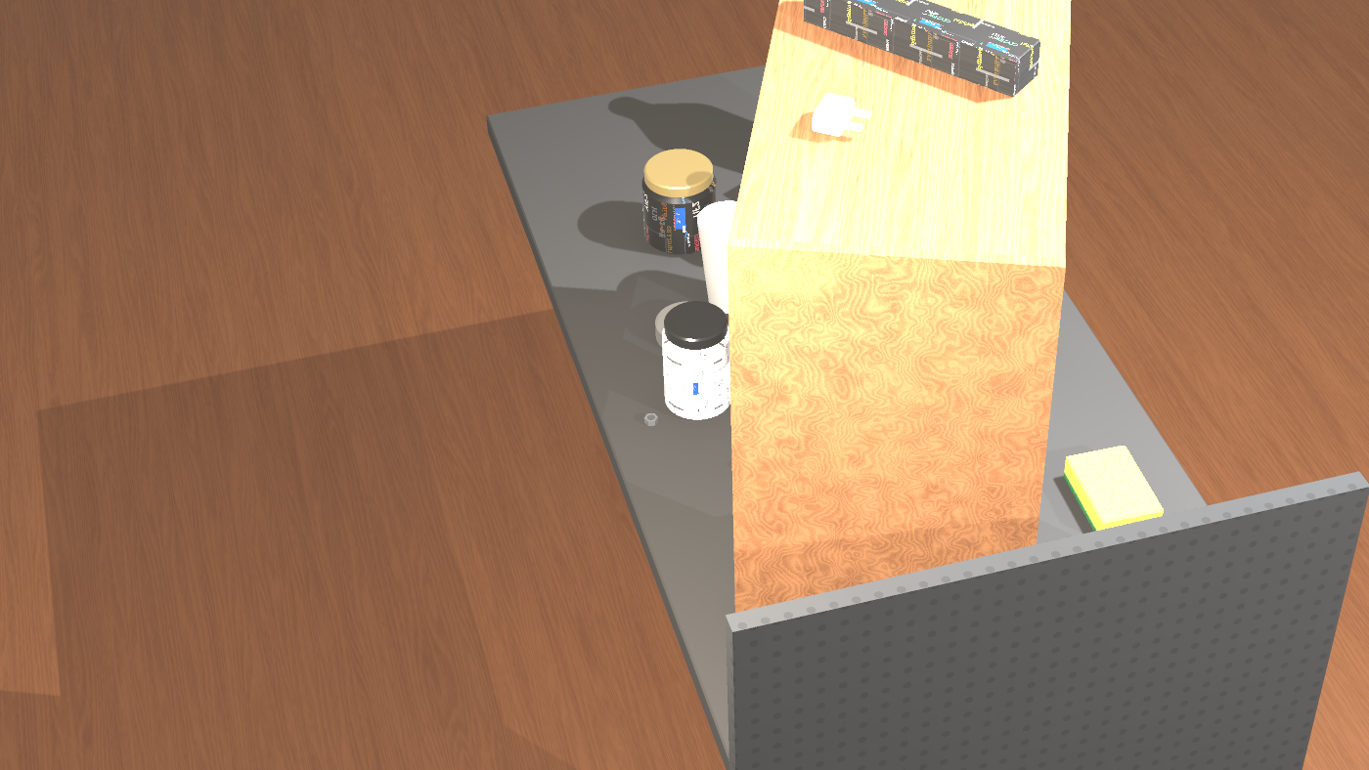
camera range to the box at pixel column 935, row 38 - 1.98 m.
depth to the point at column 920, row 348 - 1.86 m.
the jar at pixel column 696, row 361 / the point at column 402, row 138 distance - 2.16 m.
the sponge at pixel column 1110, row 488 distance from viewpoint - 2.20 m.
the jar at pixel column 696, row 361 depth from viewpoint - 2.28 m.
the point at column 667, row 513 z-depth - 2.23 m.
